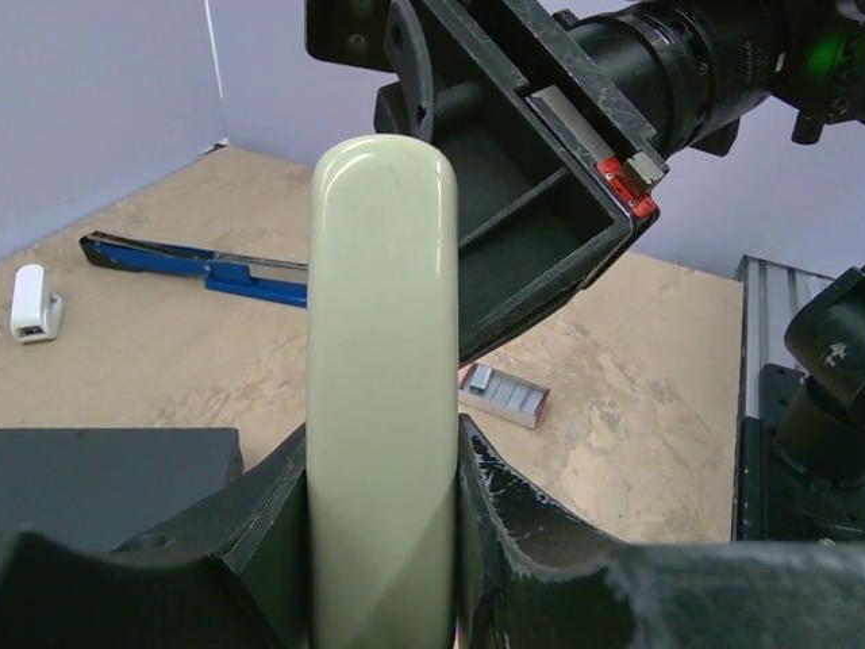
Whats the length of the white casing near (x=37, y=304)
0.065m.
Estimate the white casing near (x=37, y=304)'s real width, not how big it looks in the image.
0.042m.
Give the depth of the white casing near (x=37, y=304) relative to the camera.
0.485m.
